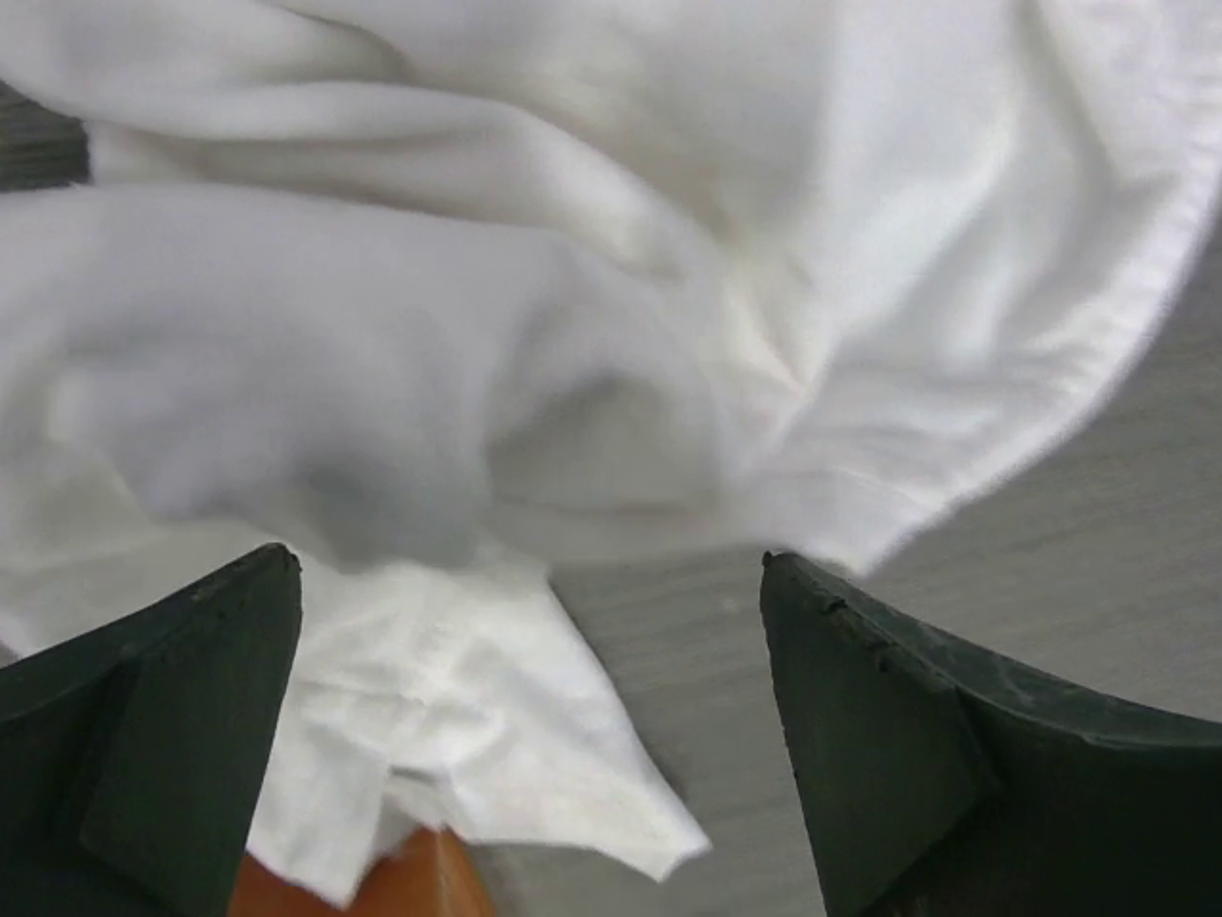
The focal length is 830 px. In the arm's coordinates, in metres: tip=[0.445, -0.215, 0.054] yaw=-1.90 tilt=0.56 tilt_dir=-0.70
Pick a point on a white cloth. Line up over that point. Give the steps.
White cloth: at (522, 285)
Going straight down, the gripper lands at: (511, 525)
Error right in the image ≈ 0.002 m
Error up in the image ≈ 0.048 m
Image right, in the arm's axes = (cos(yaw), sin(yaw)) = (cos(-1.90), sin(-1.90)) = (-0.323, -0.946)
Image up, in the arm's axes = (-sin(yaw), cos(yaw)) = (0.946, -0.323)
Move = error right × image right + error up × image up = 0.002 × (-0.323, -0.946) + 0.048 × (0.946, -0.323) = (0.045, -0.017) m
New position = tip + move = (0.445, -0.215) + (0.045, -0.017) = (0.490, -0.232) m
Distance to move = √(0.045² + (-0.017)²) = 0.048 m
Lined up before the move (within 0.02 m)? 0.048 ≥ 0.02, so no
